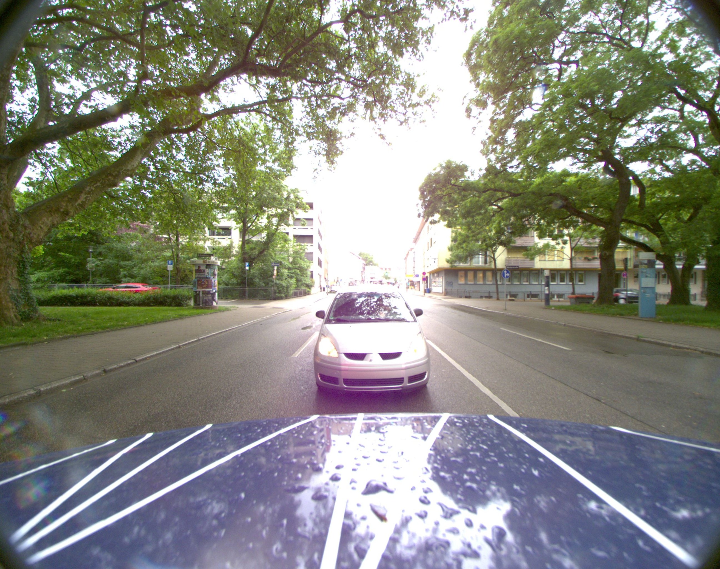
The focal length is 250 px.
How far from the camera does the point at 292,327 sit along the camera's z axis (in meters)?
10.1

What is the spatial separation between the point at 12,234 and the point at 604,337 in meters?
18.3

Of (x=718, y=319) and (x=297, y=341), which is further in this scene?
(x=718, y=319)

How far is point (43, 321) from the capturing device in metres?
7.66

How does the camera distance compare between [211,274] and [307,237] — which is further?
[307,237]

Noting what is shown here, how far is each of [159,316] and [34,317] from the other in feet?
12.7

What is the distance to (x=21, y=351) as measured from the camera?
576 centimetres

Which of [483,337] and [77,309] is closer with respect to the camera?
[483,337]

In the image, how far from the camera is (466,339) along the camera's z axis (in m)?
7.59

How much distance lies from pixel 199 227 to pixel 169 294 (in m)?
4.98

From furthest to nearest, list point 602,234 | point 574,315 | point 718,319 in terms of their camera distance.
1. point 602,234
2. point 574,315
3. point 718,319

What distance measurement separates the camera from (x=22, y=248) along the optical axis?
283 inches

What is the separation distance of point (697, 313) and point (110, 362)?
855 inches

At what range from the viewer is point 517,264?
109 ft

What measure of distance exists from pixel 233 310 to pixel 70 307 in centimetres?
1028

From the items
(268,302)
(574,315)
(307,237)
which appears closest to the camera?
(574,315)

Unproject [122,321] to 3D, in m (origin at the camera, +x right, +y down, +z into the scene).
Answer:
(-8.73, 1.24, 9.25)

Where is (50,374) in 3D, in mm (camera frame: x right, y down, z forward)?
(-5784, 1623, 4707)

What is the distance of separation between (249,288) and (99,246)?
1444cm

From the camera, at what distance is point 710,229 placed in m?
10.2

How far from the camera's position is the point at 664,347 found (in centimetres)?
685

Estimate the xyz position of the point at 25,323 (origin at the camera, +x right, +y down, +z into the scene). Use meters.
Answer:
(-9.63, 1.03, 7.25)

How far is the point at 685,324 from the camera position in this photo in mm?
9218
